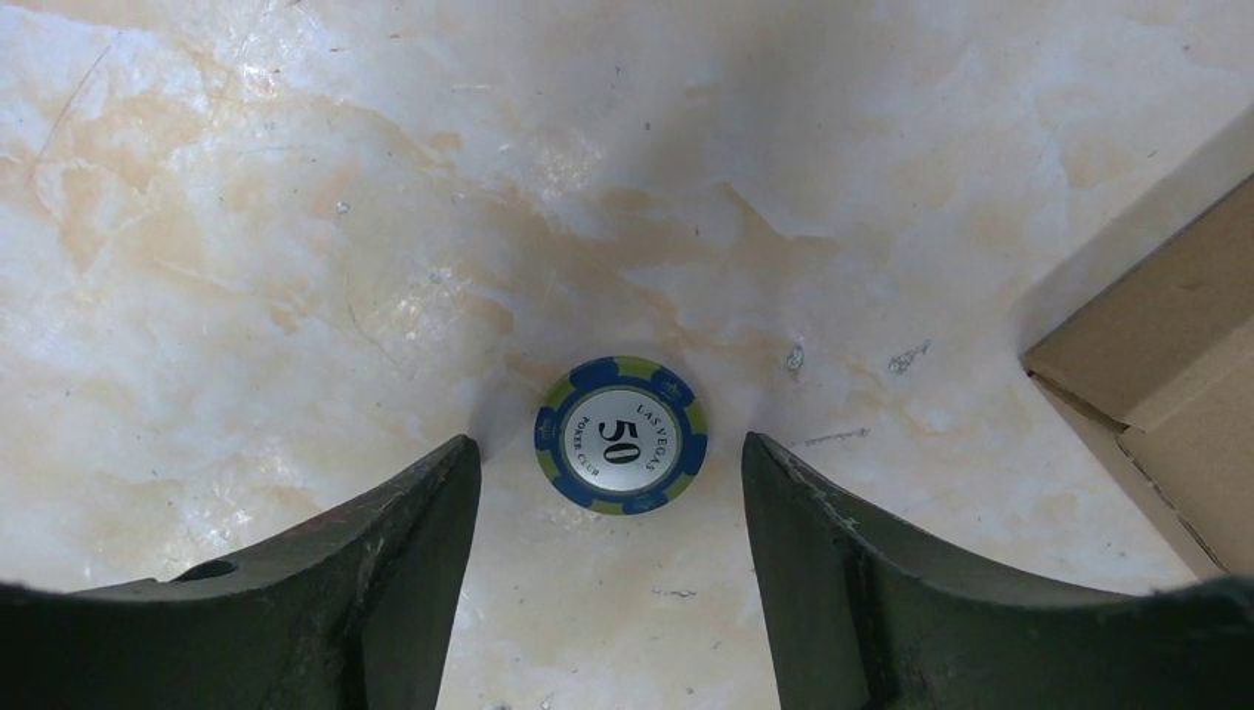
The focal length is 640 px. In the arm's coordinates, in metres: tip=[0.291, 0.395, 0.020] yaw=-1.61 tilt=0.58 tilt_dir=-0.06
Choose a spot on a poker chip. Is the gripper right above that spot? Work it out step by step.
Poker chip: at (621, 435)
Spot straight below the gripper: (610, 445)
Offset right in the image: about 0.003 m
Offset up in the image: about 0.002 m
Image right, in the arm's axes = (cos(yaw), sin(yaw)) = (cos(-1.61), sin(-1.61)) = (-0.039, -0.999)
Image up, in the arm's axes = (-sin(yaw), cos(yaw)) = (0.999, -0.039)
Move = offset right * image right + offset up * image up = 0.003 * (-0.039, -0.999) + 0.002 * (0.999, -0.039) = (0.002, -0.003) m
New position = tip + move = (0.291, 0.395) + (0.002, -0.003) = (0.293, 0.392) m
Distance to move = sqrt(0.002^2 + (-0.003)^2) = 0.004 m
Lined up (within 0.02 m)? 0.004 < 0.02, so yes
